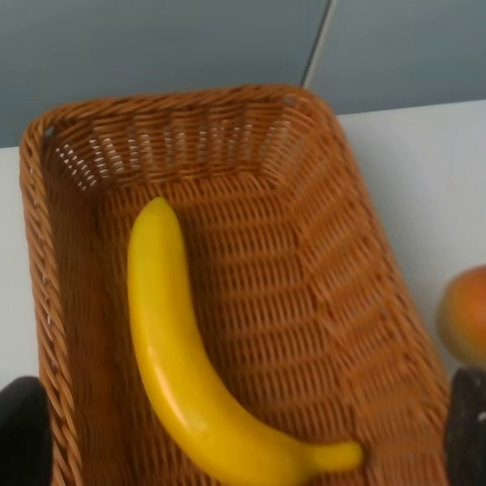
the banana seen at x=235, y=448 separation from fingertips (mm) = 192
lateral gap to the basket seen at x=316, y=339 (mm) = right 52
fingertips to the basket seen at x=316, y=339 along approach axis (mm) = 220
